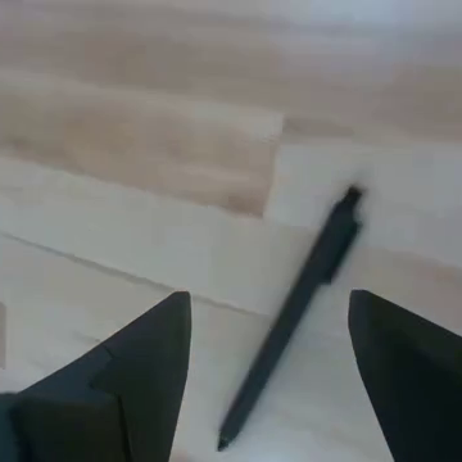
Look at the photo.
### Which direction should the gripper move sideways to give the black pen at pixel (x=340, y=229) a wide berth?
left

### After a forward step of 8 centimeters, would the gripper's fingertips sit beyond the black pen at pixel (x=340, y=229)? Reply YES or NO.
YES

